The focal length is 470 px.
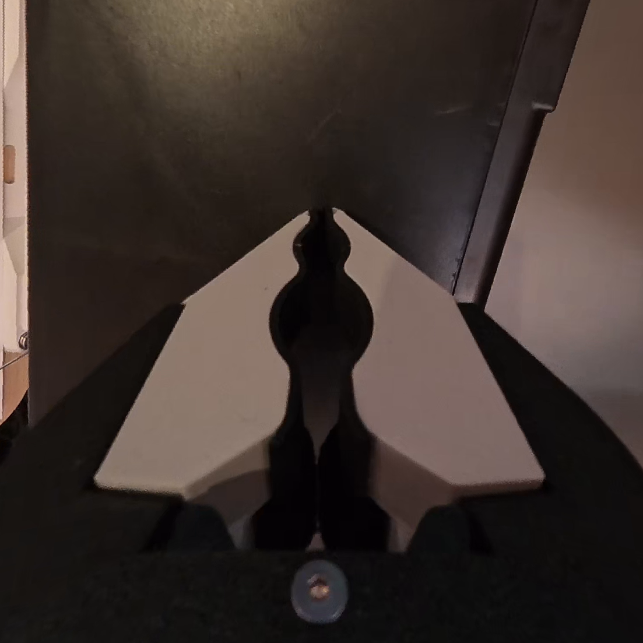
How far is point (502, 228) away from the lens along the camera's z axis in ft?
0.484

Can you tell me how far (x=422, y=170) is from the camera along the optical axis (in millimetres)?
141

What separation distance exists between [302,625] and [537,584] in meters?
0.025

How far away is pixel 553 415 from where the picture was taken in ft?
0.248

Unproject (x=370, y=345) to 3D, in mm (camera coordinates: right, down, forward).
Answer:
(9, 4, 88)

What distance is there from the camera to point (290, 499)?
18.3 cm

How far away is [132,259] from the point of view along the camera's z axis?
0.530 feet

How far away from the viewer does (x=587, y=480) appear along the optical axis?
67 mm

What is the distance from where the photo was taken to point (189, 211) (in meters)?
0.152

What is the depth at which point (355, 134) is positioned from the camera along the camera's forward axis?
0.453 feet

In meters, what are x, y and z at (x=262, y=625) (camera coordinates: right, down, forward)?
(-0.006, 0.030, 0.051)

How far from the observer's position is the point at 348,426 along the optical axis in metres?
0.077

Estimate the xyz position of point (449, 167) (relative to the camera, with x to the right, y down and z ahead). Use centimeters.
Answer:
(4.0, -4.9, 14.0)
